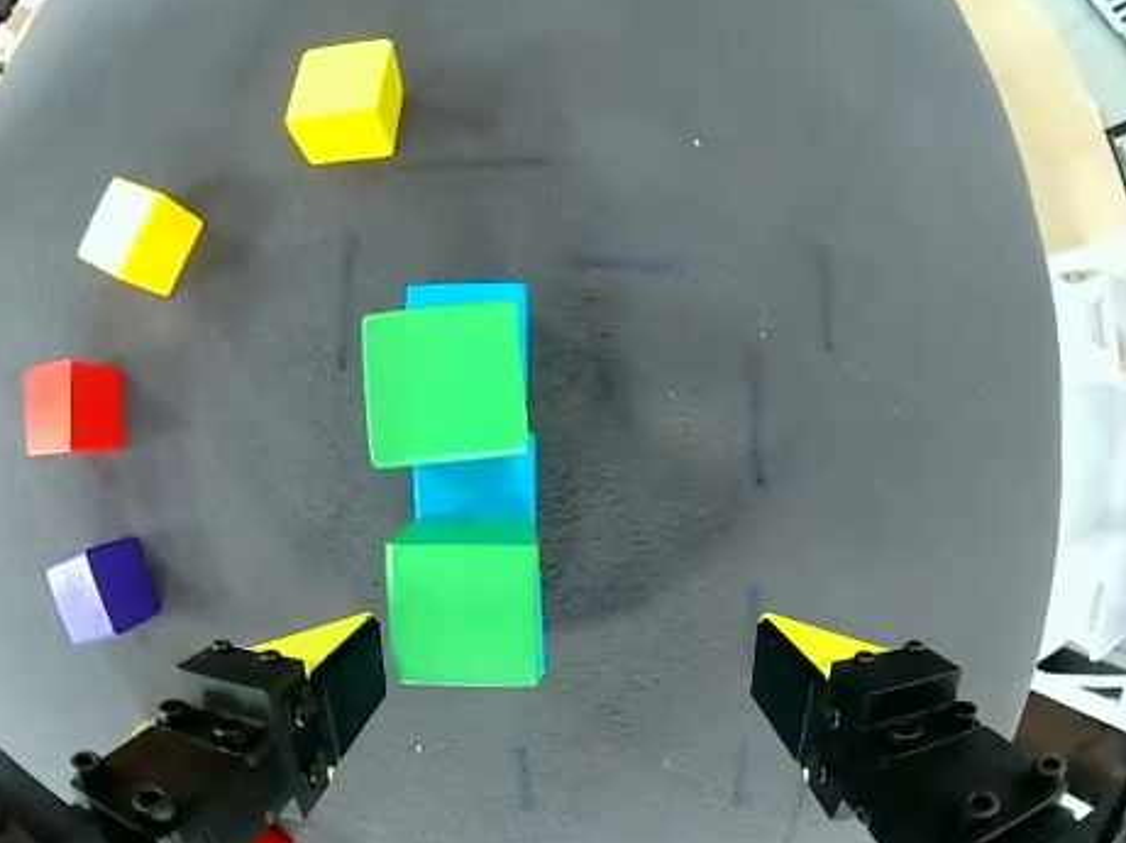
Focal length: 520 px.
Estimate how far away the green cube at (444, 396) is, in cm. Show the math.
Physical size ≈ 2.8 cm
Edge pixels: (436, 309), (451, 460)
Size in pixels = √((451 − 436)² + (460 − 309)²) = 152 px
Distance from the camera = focal length × physical size ÷ size in pixels = 520 × 2.8 ÷ 152 = 9.6 cm
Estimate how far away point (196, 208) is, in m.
0.13
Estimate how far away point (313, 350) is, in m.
0.14
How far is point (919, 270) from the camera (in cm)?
17.6
